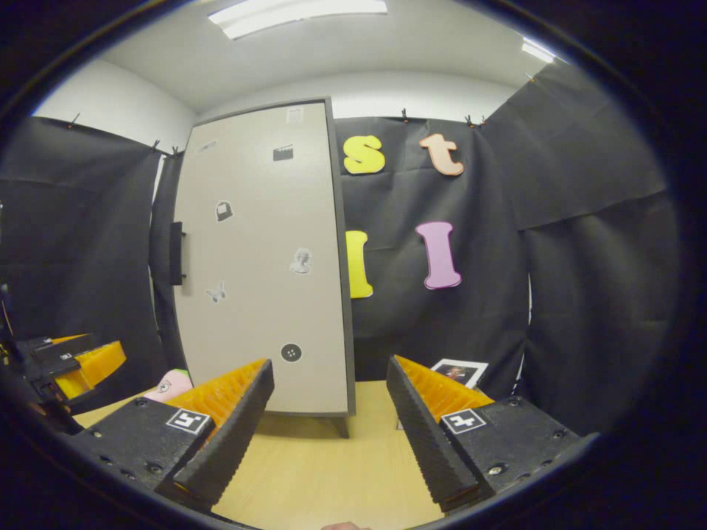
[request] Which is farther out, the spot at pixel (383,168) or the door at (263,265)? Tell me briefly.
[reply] The spot at pixel (383,168) is the more distant one.
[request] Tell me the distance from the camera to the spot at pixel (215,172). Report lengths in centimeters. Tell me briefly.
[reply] 43.8 cm or so.
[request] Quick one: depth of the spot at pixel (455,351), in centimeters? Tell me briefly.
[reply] It's about 90.6 cm away.
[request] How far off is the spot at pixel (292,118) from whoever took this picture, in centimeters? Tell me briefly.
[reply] The camera is 44.9 cm from the spot at pixel (292,118).
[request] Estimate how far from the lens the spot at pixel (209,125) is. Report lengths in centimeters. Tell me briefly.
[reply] I'd say 44.9 cm.
